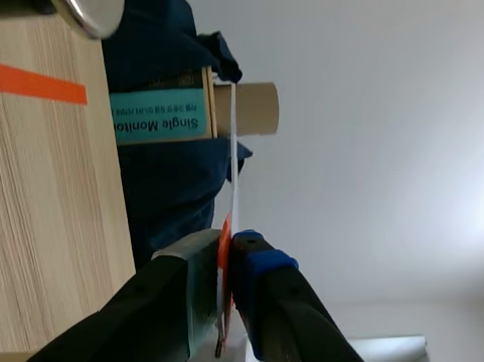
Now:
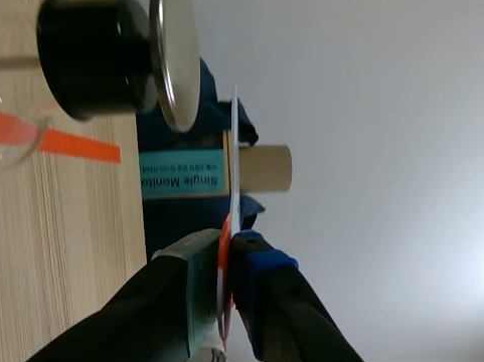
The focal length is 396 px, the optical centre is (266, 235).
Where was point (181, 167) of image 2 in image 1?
[158, 109]
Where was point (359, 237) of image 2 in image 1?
[353, 182]
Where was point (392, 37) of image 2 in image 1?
out of view
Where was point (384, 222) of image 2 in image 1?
[379, 166]
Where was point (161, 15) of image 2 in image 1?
out of view
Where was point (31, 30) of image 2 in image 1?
out of view
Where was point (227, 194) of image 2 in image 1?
[210, 138]
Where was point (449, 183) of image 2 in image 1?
[447, 123]
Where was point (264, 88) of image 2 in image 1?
[249, 22]
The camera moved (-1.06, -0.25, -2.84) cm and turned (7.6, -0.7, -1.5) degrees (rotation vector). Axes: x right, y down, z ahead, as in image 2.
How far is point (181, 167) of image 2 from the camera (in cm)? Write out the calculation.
In image 1: (158, 109)
Lens distortion: small
Without the rotation = (158, 109) rotated by (-7.6, 0.7, 1.5) degrees = (169, 163)
Disparity in x = 169 - 181 = -12 px
Pixels from centre = 169 - 266 = -97 px
Depth = (focal length * move right - pixels from centre * move ahead) / disparity = (396 * (-1.06) - (-97) * (-2.84)) / (-12) = (-419.76 - 275.48) / (-12) = -695.24 / (-12) = 57.9 cm
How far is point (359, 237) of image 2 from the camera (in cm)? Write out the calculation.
In image 1: (353, 182)
Lens distortion: small
Without the rotation = (353, 182) rotated by (-7.6, 0.7, 1.5) degrees = (358, 237)
Disparity in x = 358 - 359 = -1 px, too small to triangulate
Estimated depth ~ 145.4 cm
